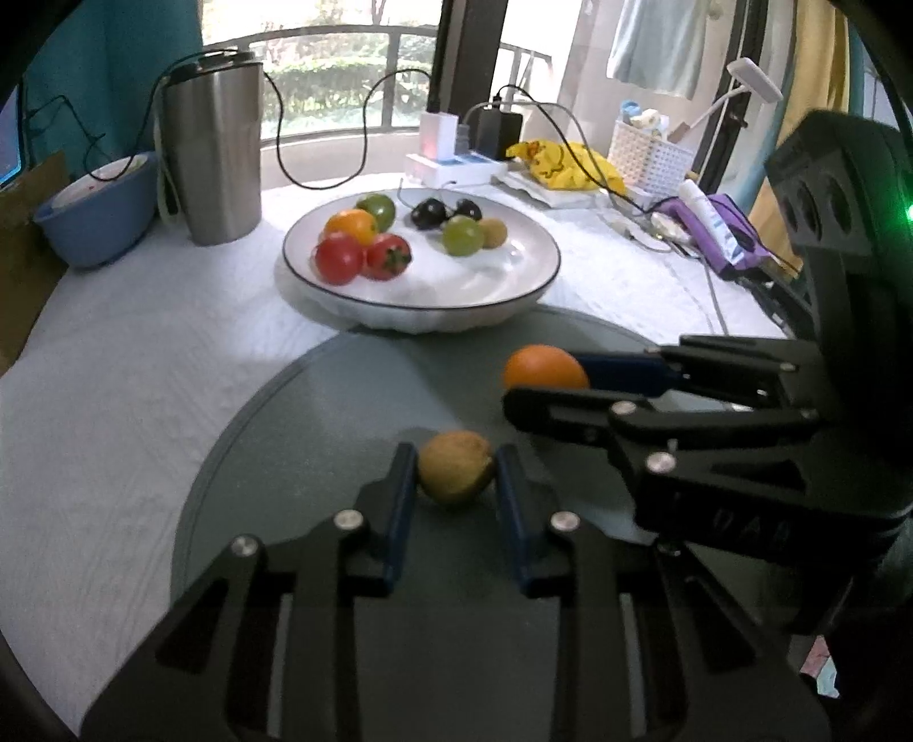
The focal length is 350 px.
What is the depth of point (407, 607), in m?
0.098
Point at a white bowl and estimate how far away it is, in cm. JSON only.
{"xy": [442, 294], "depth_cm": 20.5}
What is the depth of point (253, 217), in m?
0.248
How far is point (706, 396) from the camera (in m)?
0.120
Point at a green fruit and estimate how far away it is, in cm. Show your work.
Location: (464, 238)
Edges: (442, 236), (484, 236)
Size in the image = 484 − 442 = 42 px
True size ≈ 2.8 cm
Depth = focal length × true size ÷ size in the image = 350 × 2.8 ÷ 42 = 23.3 cm
